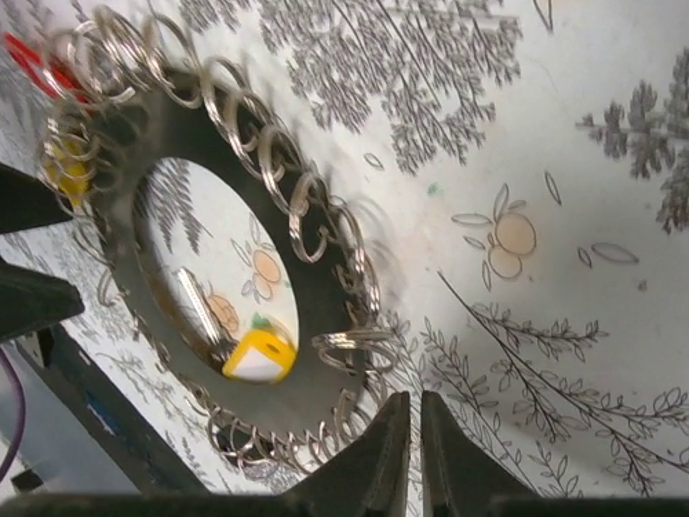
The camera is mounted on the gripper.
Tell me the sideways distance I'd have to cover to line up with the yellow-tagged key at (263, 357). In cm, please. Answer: About 6 cm left.
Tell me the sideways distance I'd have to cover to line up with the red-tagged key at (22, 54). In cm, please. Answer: About 15 cm left.
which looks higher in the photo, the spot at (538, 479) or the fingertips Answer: The fingertips are higher in the photo.
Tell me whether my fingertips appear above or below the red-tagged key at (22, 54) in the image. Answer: In the image, the fingertips are below the red-tagged key at (22, 54).
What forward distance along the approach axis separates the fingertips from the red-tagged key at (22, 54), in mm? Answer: Still 130 mm.
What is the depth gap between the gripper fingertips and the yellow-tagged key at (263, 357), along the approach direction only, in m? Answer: Around 0.04 m forward.
